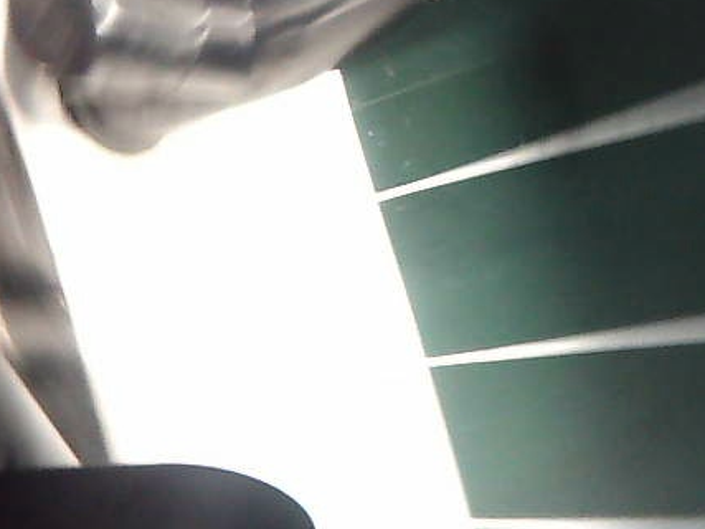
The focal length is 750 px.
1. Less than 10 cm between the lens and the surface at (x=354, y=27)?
no
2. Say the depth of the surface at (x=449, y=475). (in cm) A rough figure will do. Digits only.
34
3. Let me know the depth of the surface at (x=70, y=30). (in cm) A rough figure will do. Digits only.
19
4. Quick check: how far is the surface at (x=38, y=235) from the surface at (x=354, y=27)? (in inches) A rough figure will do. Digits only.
5
